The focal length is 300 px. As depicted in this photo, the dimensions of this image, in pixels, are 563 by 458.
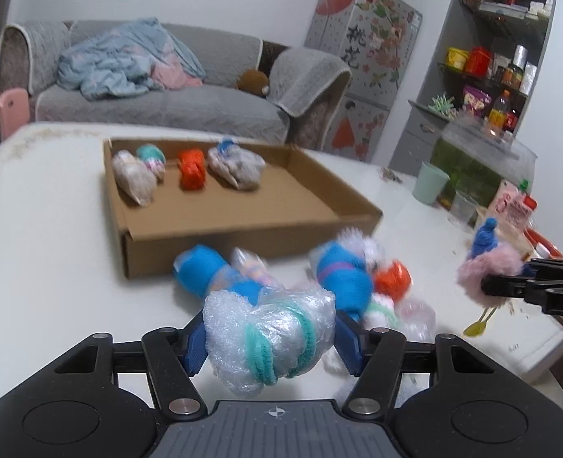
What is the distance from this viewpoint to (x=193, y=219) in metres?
0.341

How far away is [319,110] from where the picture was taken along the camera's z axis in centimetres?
139.9

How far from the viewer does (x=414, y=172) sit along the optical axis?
160.0cm

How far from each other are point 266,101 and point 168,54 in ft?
2.028

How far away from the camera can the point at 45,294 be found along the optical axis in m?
0.195

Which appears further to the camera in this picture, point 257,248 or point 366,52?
point 366,52

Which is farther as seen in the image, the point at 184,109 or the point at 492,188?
the point at 184,109

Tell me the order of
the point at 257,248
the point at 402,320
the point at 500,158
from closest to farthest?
1. the point at 402,320
2. the point at 257,248
3. the point at 500,158

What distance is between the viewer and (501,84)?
1.104 m

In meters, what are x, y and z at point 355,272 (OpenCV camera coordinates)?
(0.066, 0.039, 0.266)

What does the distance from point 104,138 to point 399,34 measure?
172.5cm

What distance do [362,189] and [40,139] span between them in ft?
2.137

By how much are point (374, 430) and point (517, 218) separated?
2.373ft

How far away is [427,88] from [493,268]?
1681 mm

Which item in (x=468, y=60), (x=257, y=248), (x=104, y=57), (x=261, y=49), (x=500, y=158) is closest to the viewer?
(x=257, y=248)

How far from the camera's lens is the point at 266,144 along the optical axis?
1.714ft

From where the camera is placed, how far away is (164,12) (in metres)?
1.390

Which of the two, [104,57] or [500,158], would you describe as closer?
[500,158]

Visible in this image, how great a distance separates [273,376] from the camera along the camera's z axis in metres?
0.110

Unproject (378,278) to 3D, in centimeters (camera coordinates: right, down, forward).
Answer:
(9.9, 4.9, 29.5)

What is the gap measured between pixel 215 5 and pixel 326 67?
0.905 metres

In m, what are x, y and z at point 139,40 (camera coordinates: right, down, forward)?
(-0.735, -0.998, 1.246)

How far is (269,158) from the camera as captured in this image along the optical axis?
0.541m
